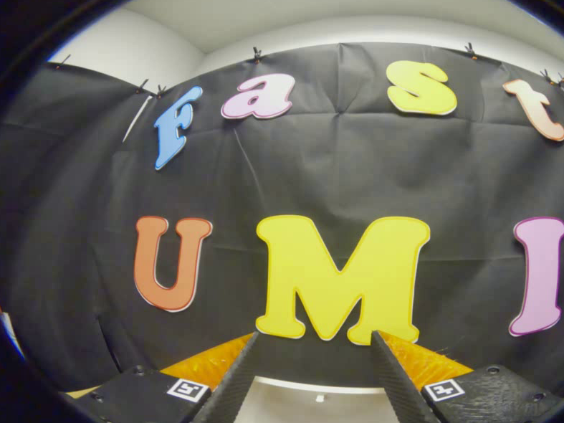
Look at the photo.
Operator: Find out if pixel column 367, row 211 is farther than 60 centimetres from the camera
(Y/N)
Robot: N.
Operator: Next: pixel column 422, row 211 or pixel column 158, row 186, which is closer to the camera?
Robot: Pixel column 422, row 211, I think.
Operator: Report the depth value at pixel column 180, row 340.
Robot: Looks like 50.3 centimetres.
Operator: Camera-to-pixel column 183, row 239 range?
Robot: 57.4 centimetres from the camera.
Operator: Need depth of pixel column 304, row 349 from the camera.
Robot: Roughly 40.3 centimetres from the viewpoint.
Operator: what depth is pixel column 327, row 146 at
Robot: 49.1 centimetres, roughly.
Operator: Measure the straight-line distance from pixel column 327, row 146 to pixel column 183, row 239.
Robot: It's about 44.9 centimetres.
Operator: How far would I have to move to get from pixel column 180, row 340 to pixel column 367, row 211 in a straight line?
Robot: Somewhere around 62.3 centimetres.
